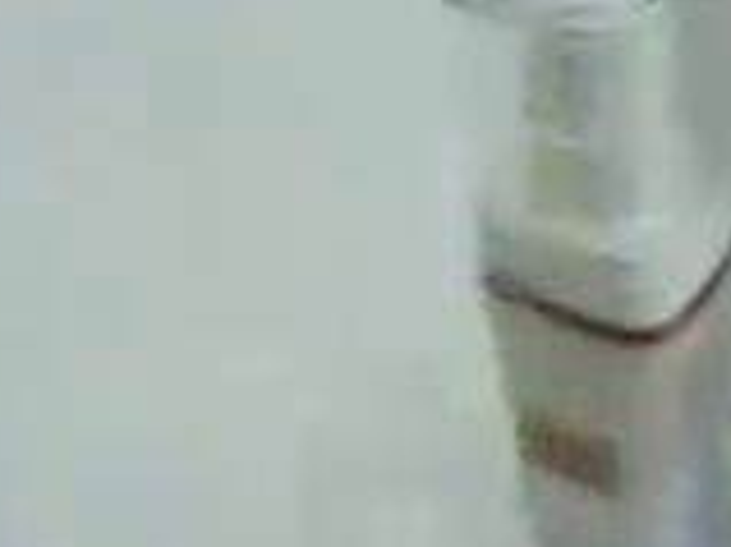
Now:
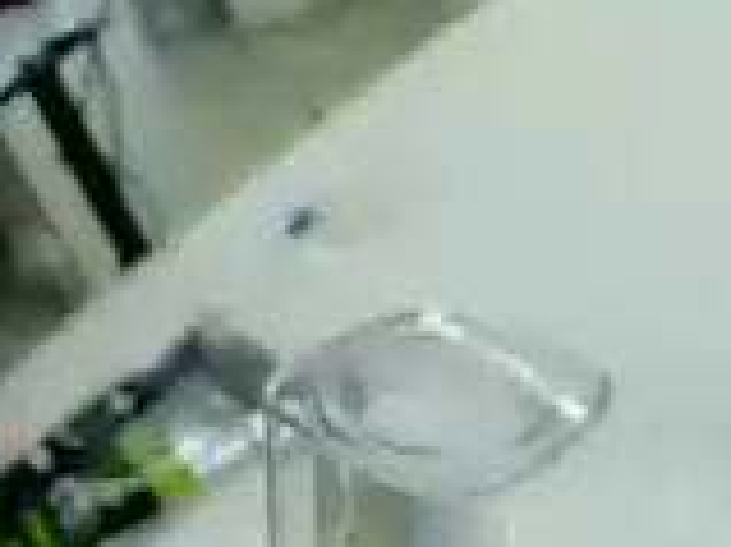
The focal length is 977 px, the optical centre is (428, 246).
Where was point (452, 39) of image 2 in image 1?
out of view
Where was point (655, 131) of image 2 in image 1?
[291, 9]
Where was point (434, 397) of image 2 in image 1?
moved
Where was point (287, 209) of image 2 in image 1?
out of view
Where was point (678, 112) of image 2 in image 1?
out of view
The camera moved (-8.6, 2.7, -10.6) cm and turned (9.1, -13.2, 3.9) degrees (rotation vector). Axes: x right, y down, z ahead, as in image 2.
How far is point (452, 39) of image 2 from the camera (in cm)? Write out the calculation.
Match in image 1: out of view, so can't triangulate
Estimated depth ≈ 71.8 cm
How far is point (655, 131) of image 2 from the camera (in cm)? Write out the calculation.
Match in image 1: (291, 9)
Lens distortion: too large to triangulate
Estimated depth ≈ 49.0 cm
